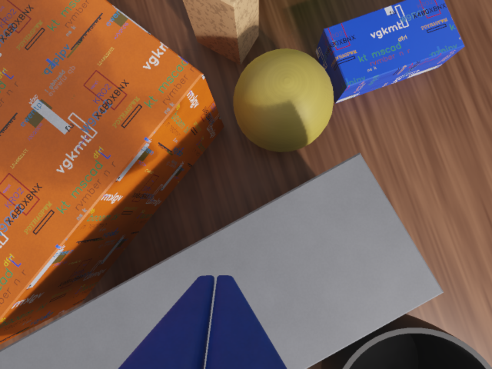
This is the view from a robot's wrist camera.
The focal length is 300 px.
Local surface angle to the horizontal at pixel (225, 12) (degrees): 90
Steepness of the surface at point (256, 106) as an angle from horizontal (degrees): 38
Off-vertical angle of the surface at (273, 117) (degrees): 53
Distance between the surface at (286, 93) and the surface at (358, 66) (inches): 2.8
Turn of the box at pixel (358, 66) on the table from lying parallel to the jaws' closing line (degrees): 18
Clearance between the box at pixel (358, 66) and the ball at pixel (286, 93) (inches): 0.5
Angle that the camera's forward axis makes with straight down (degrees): 6
